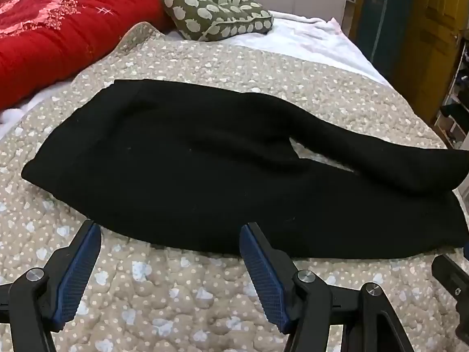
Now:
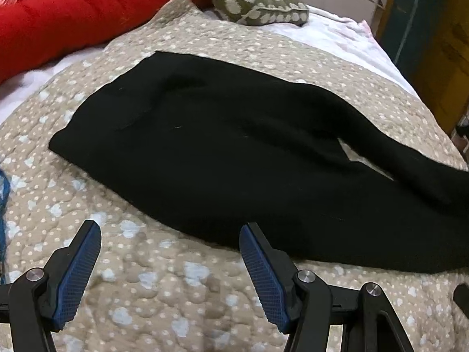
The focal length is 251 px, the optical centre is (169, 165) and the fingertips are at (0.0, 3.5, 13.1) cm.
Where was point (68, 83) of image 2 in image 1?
[38, 118]
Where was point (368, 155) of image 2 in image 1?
[323, 151]
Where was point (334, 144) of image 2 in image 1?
[285, 147]
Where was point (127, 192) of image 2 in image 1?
[87, 209]
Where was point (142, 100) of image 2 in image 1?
[99, 128]
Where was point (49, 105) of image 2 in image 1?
[23, 139]
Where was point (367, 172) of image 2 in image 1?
[320, 168]
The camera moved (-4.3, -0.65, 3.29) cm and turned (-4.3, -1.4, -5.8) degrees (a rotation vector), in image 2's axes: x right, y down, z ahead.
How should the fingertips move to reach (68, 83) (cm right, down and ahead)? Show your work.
Same point in image 1: (38, 118)
Lens distortion: too large to triangulate
Depth by eye ≈ 28.4 cm
Right of the camera ≈ -12.6 cm
Down from the camera ≈ -10.3 cm
From the fingertips = (right, down, depth) − fingertips = (-12.6, -10.3, 28.4) − (0.0, 3.5, 13.1) = (-12.6, -13.8, 15.3) cm
Would the fingertips close on that exact spot? no
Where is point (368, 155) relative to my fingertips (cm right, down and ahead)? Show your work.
Same point in image 1: (323, 151)
Lens distortion: too large to triangulate
Depth by eye ≈ 23.4 cm
Right of the camera ≈ 24.2 cm
Down from the camera ≈ -1.3 cm
From the fingertips = (right, down, depth) − fingertips = (24.2, -1.3, 23.4) − (0.0, 3.5, 13.1) = (24.2, -4.8, 10.3) cm
Would the fingertips close on that exact spot? no
